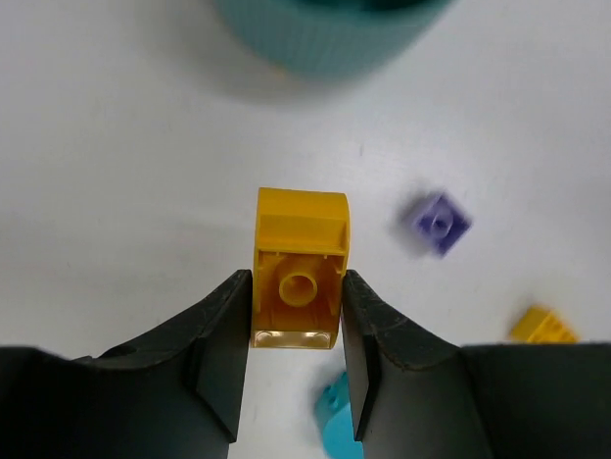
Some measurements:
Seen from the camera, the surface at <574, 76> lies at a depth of 28cm.
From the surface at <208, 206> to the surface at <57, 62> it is 12cm.
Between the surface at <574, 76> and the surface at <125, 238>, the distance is 34cm.
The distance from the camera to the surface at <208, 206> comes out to 25cm.
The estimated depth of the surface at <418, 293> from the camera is 27cm.
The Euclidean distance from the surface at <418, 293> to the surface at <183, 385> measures 23cm.
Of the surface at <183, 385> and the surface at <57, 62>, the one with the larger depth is the surface at <57, 62>.
